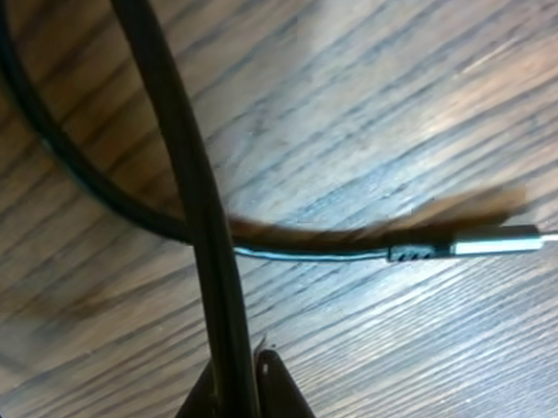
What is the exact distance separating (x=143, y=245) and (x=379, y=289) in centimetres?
6.6

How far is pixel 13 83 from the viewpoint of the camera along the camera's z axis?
3.34 inches

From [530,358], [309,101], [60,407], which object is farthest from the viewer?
[530,358]

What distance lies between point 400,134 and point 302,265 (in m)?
0.042

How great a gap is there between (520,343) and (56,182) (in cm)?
14.9

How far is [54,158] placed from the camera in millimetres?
94

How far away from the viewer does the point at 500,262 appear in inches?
5.28

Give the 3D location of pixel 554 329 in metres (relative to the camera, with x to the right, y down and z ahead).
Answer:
(0.089, 0.039, 0.155)

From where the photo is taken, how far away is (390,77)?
3.90 inches

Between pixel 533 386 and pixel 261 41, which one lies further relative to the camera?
pixel 533 386

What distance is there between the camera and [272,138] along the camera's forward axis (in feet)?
0.334

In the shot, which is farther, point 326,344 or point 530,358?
point 530,358

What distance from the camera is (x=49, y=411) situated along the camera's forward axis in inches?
5.40

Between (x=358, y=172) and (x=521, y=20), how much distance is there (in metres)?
0.046

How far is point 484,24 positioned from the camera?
3.80 inches

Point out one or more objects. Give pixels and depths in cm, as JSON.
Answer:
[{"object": "silver-tipped plug", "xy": [496, 243], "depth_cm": 12.6}]

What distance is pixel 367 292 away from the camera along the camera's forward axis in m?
0.132

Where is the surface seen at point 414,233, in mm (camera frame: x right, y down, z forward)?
(35, 6, 123)
